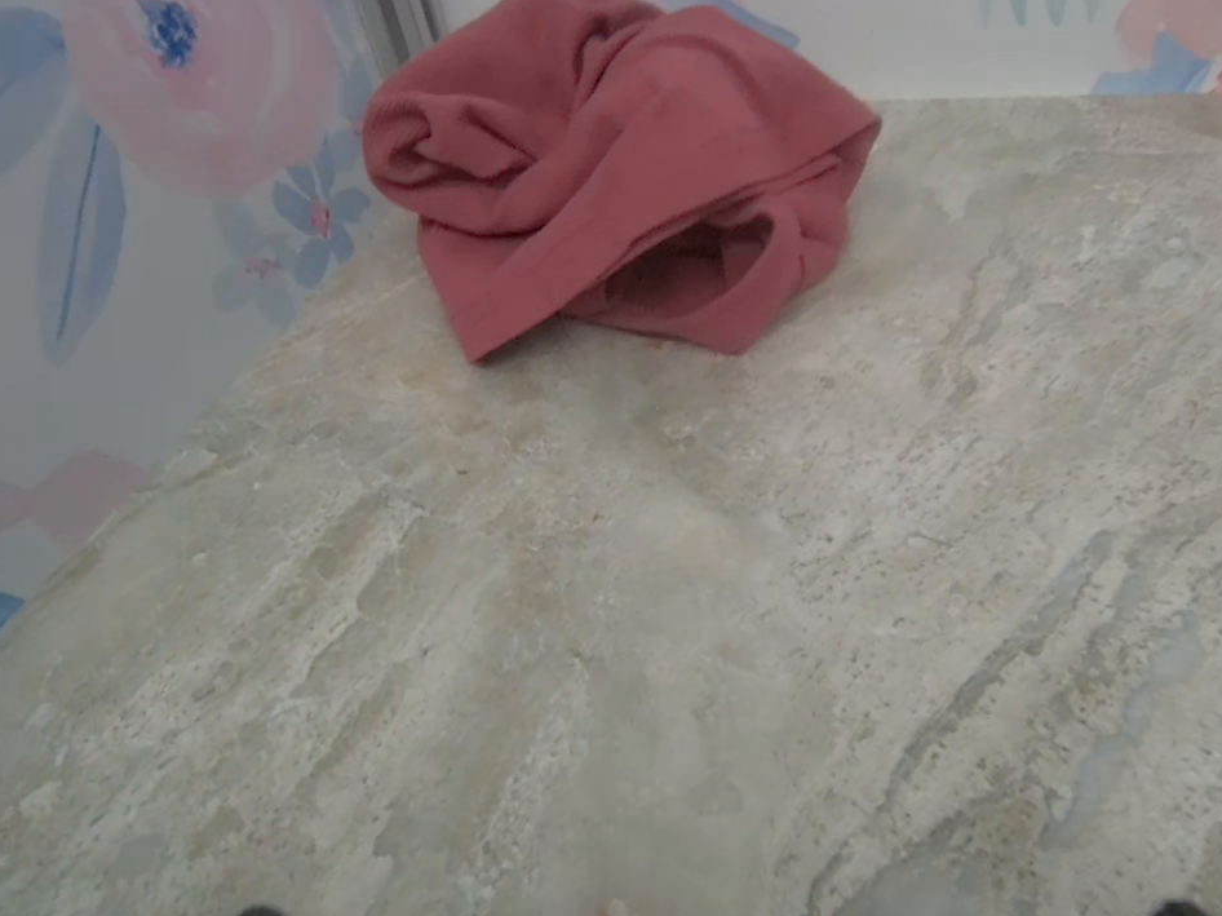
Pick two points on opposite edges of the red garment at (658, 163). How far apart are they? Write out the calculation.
Physical size ~ 18.2 cm
Opposite edges: (369, 173), (866, 156)
Size in the image = sqrt((866 - 369)**2 + (173 - 156)**2) = 497 px
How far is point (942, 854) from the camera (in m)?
0.174
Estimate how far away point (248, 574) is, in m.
0.254
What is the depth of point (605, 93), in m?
0.294
